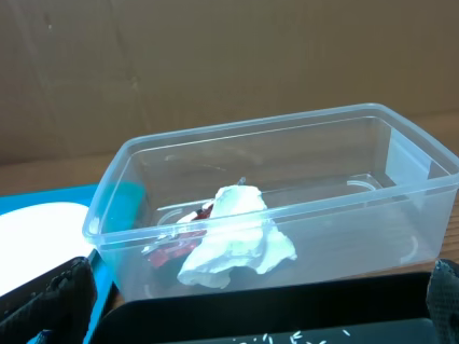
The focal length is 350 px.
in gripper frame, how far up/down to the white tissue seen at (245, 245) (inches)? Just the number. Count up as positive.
-4.7

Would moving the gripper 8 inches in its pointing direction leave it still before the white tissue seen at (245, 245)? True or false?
False

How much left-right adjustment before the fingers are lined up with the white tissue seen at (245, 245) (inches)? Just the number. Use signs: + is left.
+0.5

